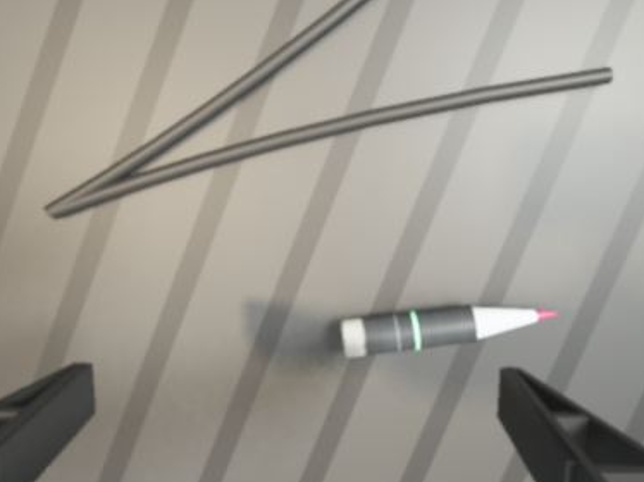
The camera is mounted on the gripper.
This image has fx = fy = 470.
The approach depth from the fingertips to the marker is about 0.06 m.
The distance from the camera to the spot at pixel [260, 30] is 0.19 m.
From the viewpoint of this photo, the spot at pixel [131, 327] is 0.20 m away.
Relative to the end effector, the marker falls on the right.
Relative to where the jaws point in the wrist view, the spot at pixel [260, 30] is 0.11 m up.
